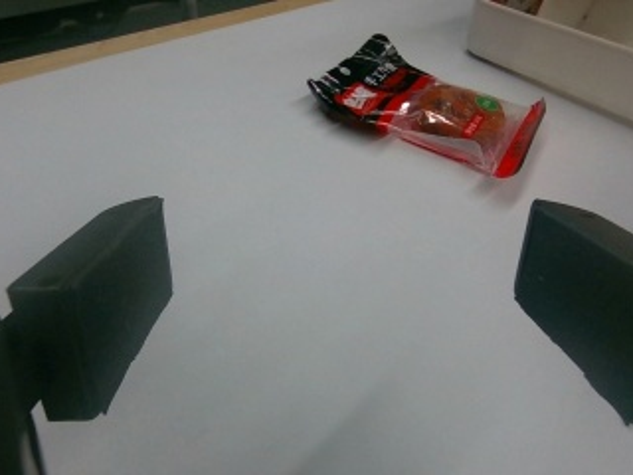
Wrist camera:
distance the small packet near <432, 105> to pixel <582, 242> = 23.9 centimeters
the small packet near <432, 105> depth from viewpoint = 29.1 centimeters
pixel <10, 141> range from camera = 25.8 centimeters
